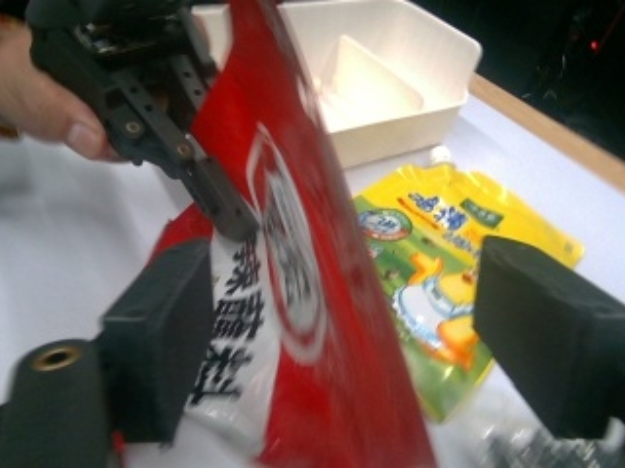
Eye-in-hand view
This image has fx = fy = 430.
depth reading for pixel <22, 80>: 19.7 cm
more distant: pixel <166, 268> or pixel <18, 295>: pixel <18, 295>
pixel <135, 80> depth from viewpoint: 18.8 cm
range offset pixel <84, 209> behind pixel <155, 361>: 23.7 cm
pixel <83, 357> z distance from camera: 6.1 cm
